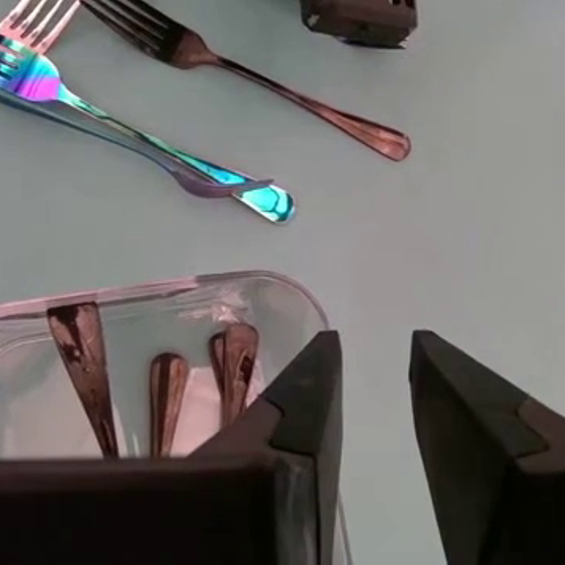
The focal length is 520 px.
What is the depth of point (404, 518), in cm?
32.8
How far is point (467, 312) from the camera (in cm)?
35.0
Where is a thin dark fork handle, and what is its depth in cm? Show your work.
Pixel: (382, 138)
Endpoints: (218, 57), (409, 152)
Apparent span = √((409 - 218)² + (152 - 57)²) = 213 px
True span ≈ 13.4 cm
Depth = focal length × true span / apparent span = 520 × 13.4 / 213 = 32.7 cm
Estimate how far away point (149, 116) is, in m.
0.291
